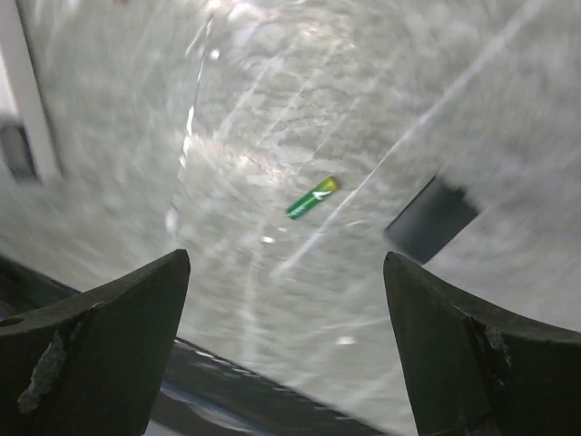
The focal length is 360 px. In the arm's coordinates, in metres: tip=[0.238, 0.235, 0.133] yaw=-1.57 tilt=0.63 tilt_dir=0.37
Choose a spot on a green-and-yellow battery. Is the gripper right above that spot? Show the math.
Green-and-yellow battery: pixel (328, 186)
Where the gripper would land: (334, 194)
Gap right in the image ≈ -0.004 m
Gap up in the image ≈ 0.006 m
Image right, in the arm's axes = (cos(yaw), sin(yaw)) = (cos(-1.57), sin(-1.57)) = (0.001, -1.000)
Image up, in the arm's axes = (-sin(yaw), cos(yaw)) = (1.000, 0.001)
Move = gap right · image right + gap up · image up = -0.004 · (0.001, -1.000) + 0.006 · (1.000, 0.001) = (0.006, 0.004) m
Target = tip + move = (0.238, 0.235) + (0.006, 0.004) = (0.244, 0.239) m
Distance to move = √(0.006² + 0.004²) = 0.007 m
Lined up (within 0.02 m)? 0.007 < 0.02, so yes
